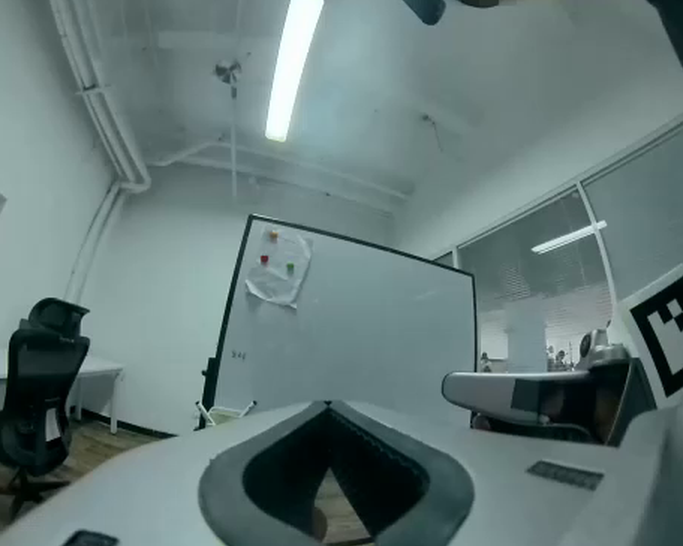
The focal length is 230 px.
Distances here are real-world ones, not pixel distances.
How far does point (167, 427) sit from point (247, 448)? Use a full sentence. Measured point to point, point (247, 448) and point (167, 427) are 291.2 centimeters apart.
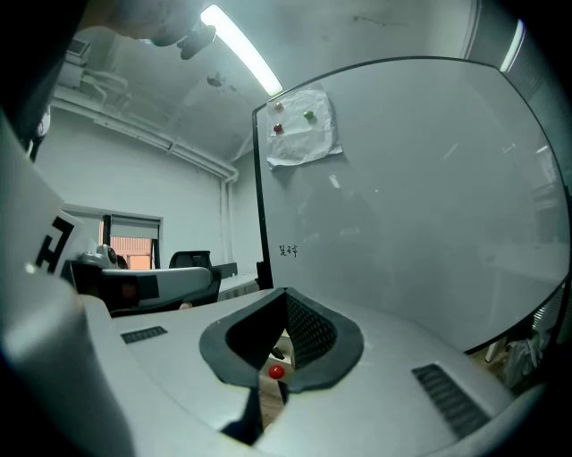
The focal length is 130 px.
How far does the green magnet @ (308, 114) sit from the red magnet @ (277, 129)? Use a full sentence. Measured point to point, the red magnet @ (277, 129) and the green magnet @ (308, 114) are 10.5 centimeters apart.
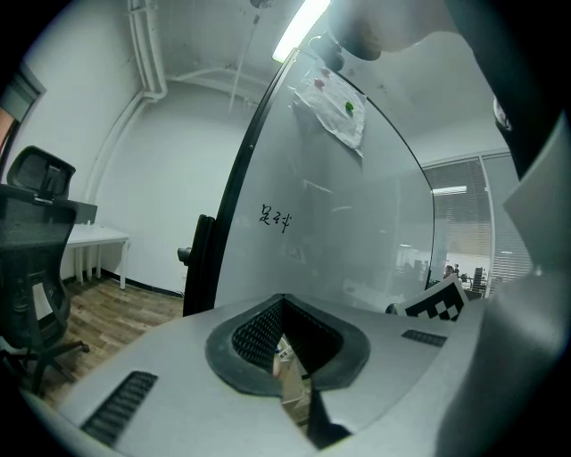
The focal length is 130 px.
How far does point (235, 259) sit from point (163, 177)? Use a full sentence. Measured point to point, point (163, 177) and point (235, 259) are 213.3 centimeters apart.
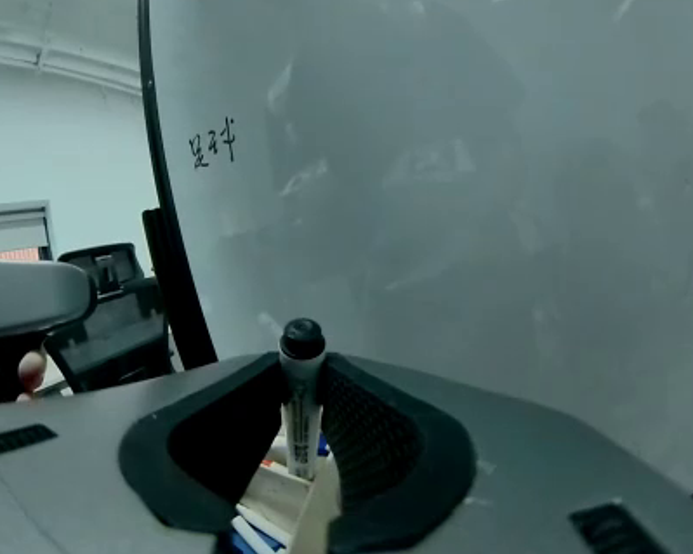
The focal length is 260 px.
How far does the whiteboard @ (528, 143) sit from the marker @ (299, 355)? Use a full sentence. Measured point to point, the marker @ (299, 355) and the whiteboard @ (528, 143) are 12.5 centimeters apart.
